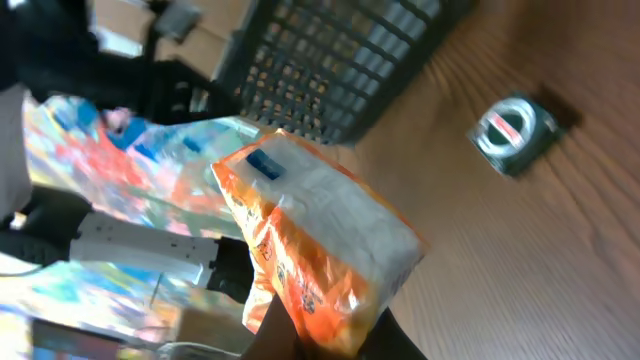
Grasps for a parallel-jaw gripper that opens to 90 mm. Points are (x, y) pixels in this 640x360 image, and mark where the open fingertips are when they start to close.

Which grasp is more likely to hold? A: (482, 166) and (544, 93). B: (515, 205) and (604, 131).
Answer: A

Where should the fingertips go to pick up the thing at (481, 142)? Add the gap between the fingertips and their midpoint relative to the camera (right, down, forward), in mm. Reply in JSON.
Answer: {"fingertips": [[485, 168], [556, 101]], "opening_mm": 85, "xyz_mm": [194, -40, 311]}

